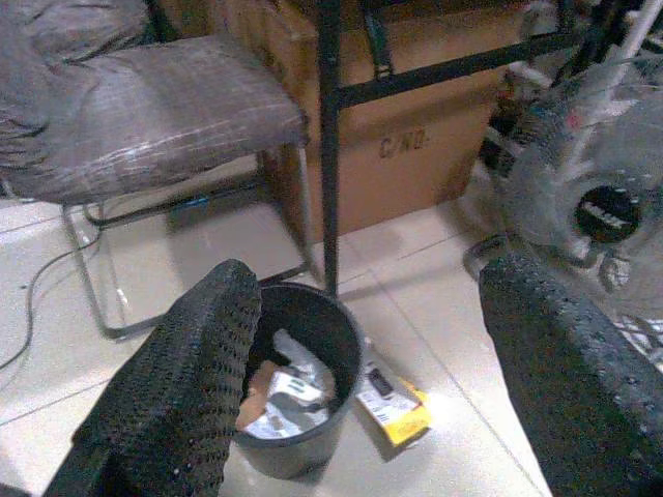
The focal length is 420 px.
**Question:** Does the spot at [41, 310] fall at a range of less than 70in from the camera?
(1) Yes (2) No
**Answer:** 1

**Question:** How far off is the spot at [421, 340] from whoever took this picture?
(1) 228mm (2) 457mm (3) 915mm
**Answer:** 3

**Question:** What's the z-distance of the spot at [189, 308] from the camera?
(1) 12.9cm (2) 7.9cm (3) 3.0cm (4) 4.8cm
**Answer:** 2

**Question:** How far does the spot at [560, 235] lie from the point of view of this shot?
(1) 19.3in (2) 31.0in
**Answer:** 2

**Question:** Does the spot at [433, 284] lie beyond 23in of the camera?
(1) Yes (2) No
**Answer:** 1

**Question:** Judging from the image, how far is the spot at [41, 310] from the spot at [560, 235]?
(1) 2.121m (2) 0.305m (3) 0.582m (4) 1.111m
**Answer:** 4

